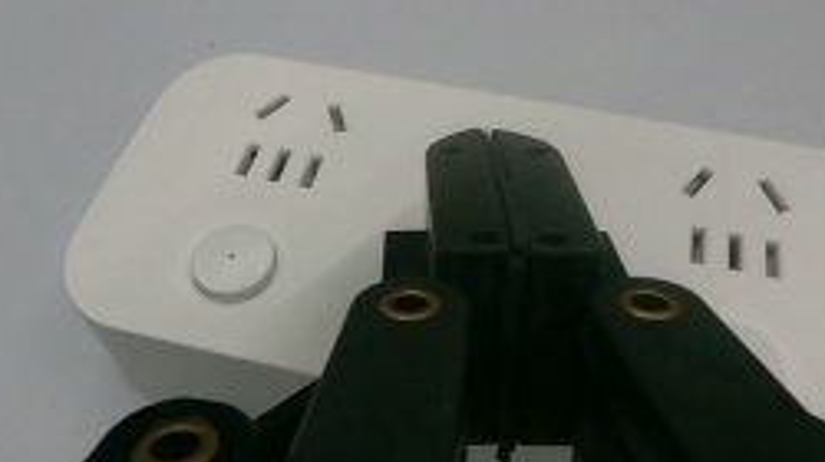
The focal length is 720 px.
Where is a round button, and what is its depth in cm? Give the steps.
Position in the image: (232, 255)
Opposite edges: (203, 292), (262, 234)
Size in the image = sqrt((262 - 203)^2 + (292 - 234)^2) = 83 px
Real size: about 1.4 cm
Distance from the camera = focal length * real size / size in the image = 720 * 1.4 / 83 = 12.1 cm
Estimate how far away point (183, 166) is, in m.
0.14
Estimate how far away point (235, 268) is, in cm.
12.2
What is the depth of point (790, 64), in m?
0.20
